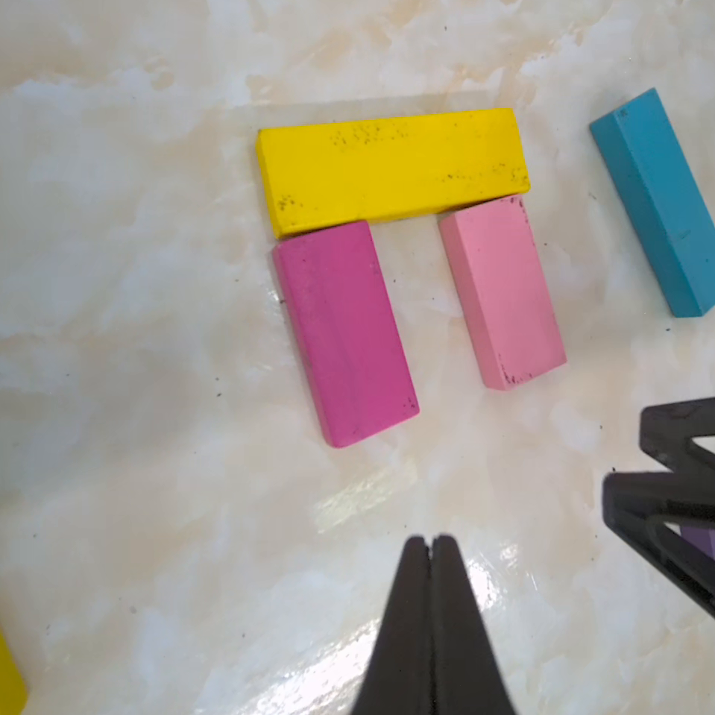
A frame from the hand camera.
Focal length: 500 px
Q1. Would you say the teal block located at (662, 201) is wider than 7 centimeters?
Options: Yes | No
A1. No

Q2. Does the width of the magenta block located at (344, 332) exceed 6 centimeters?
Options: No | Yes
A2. No

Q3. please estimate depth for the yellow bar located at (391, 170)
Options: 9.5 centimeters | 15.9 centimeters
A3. 15.9 centimeters

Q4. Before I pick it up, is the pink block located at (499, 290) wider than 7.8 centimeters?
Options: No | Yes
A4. No

